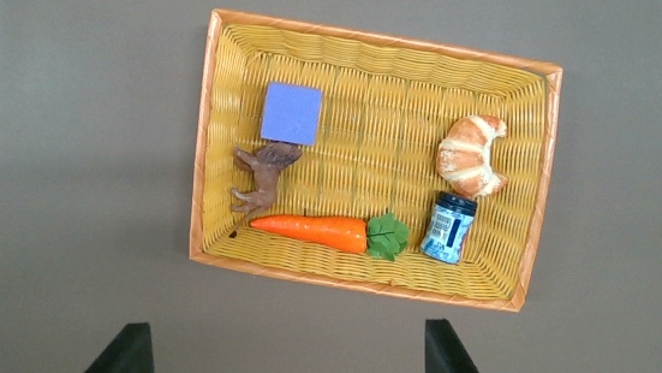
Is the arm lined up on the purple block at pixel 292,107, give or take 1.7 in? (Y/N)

N

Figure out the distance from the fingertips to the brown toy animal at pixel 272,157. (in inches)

roughly 15.5 in

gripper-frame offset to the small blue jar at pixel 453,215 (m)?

right by 0.169 m, down by 0.051 m, forward by 0.373 m

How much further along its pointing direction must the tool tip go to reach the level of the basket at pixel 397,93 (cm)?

roughly 41.8 cm

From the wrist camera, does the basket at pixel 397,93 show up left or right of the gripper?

right

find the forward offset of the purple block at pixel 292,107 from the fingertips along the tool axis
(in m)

roughly 0.360 m

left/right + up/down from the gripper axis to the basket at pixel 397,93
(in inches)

right by 4.2 in, up by 3.6 in

